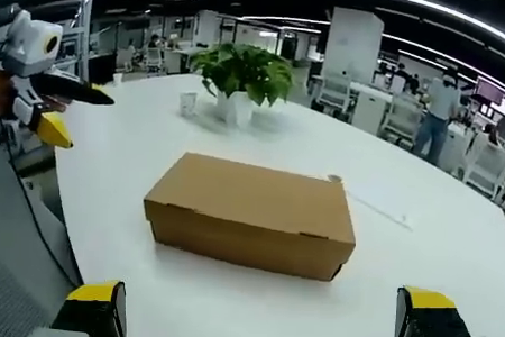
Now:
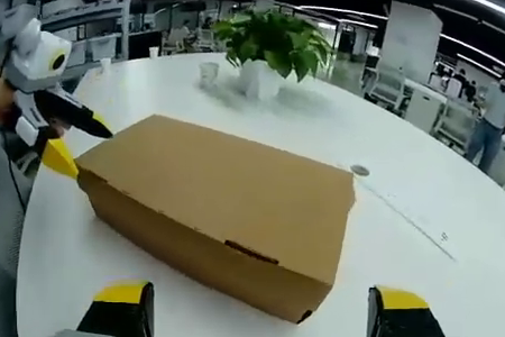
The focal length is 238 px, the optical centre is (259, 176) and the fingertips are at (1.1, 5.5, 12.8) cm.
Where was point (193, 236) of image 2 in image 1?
[259, 233]
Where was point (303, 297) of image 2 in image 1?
[336, 257]
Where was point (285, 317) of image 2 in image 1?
[320, 278]
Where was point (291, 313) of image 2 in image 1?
[325, 272]
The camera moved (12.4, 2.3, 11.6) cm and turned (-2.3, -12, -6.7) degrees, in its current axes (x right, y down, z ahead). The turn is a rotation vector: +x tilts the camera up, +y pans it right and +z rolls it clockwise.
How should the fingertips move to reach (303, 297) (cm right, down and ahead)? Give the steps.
In image 1: (336, 257)
Lens distortion: too large to triangulate
Estimated depth ≈ 16.1 cm
Right of the camera ≈ 3.3 cm
Down from the camera ≈ 9.1 cm
From the fingertips = (right, down, depth) − fingertips = (3.3, 9.1, 16.1) − (1.1, 5.5, 12.8) = (2.2, 3.6, 3.3) cm
Between the fingers? no
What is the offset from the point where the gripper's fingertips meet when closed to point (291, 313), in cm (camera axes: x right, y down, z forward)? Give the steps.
In image 1: (325, 272)
Lens distortion: too large to triangulate
Estimated depth ≈ 18.6 cm
Right of the camera ≈ 2.8 cm
Down from the camera ≈ 12.2 cm
From the fingertips = (right, down, depth) − fingertips = (2.8, 12.2, 18.6) − (1.1, 5.5, 12.8) = (1.7, 6.7, 5.8) cm
Between the fingers? no
